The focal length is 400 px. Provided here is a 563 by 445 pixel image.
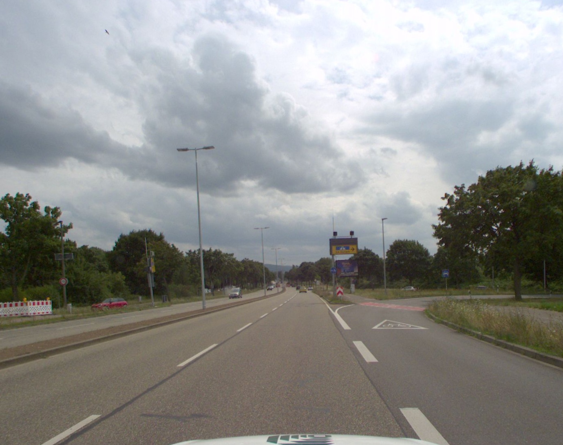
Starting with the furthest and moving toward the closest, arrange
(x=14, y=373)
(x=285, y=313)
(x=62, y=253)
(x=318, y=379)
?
(x=62, y=253) > (x=285, y=313) > (x=14, y=373) > (x=318, y=379)

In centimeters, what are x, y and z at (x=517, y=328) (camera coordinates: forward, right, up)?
(948, 594, -261)

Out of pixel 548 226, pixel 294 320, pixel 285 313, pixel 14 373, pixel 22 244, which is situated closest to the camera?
pixel 14 373

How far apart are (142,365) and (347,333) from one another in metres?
6.67

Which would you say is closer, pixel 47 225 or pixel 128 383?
pixel 128 383

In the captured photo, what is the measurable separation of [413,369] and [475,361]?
63.6 inches

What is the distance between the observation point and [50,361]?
8.30 m

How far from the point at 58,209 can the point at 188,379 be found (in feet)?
132

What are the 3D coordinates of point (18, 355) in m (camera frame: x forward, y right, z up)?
(8.46, -5.72, -2.87)

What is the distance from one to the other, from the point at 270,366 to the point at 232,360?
1063 millimetres

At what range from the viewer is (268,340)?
10749mm

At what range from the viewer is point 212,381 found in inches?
235

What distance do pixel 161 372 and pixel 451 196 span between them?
117 ft

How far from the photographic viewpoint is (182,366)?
7417 mm

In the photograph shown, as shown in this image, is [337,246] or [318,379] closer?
[318,379]

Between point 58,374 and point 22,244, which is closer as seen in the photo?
point 58,374

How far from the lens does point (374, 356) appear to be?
8.00 metres

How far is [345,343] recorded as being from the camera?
32.7ft

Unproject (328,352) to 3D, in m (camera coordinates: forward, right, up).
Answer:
(8.67, 1.09, -2.93)

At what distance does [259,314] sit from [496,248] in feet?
73.9

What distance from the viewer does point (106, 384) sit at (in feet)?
19.8

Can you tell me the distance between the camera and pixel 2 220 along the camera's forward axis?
40.8 metres

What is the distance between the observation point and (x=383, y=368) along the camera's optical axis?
6706mm
